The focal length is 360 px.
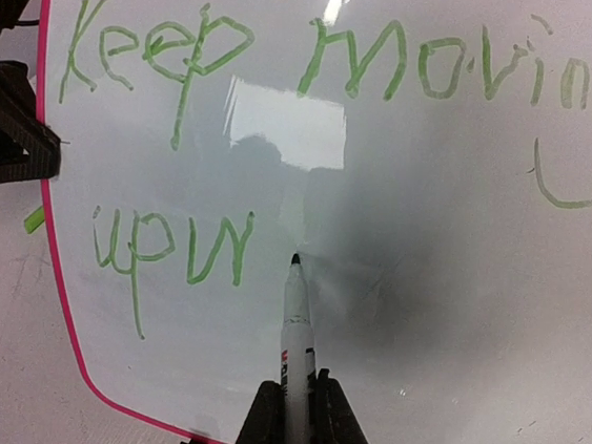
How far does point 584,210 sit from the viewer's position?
0.11 meters

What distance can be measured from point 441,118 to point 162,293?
14.0 cm

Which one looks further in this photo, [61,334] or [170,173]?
[61,334]

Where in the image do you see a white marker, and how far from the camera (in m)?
[297,323], 0.108 m

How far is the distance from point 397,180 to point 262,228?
5.4 centimetres

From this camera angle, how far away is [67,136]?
5.61 inches

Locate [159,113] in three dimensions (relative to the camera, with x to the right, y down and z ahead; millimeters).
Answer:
(-54, -42, 130)

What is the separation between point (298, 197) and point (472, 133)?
6.6 cm

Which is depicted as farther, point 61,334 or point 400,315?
point 61,334

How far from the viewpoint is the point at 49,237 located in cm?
16.7

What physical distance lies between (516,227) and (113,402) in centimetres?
25.6

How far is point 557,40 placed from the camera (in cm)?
9.2

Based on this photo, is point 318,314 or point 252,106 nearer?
point 252,106

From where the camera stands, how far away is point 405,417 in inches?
6.30

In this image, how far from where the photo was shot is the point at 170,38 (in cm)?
11.9

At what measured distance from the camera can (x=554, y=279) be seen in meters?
0.12

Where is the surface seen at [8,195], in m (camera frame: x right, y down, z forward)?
(-0.354, -0.030, 0.348)

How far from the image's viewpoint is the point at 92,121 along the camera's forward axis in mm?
137
